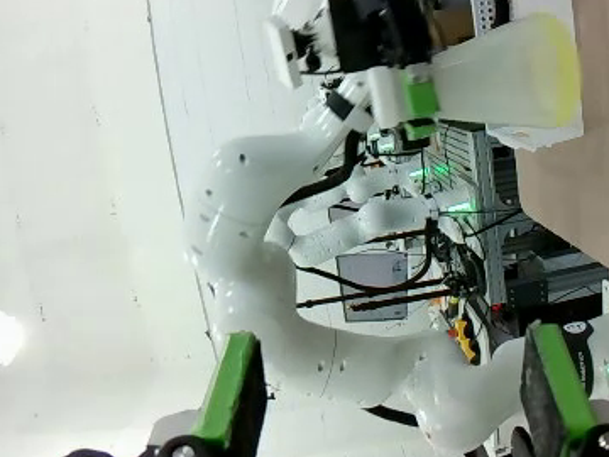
Is the gap between the camera and the point at x=104, y=77 smaller than 2 m? Yes or no? No.
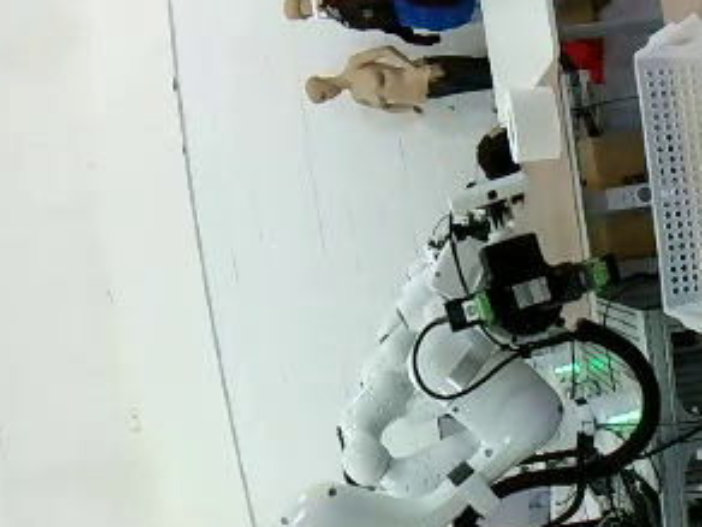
Is the gap between the camera and the point at x=1, y=429 smaller than 10 m? Yes or no? Yes.
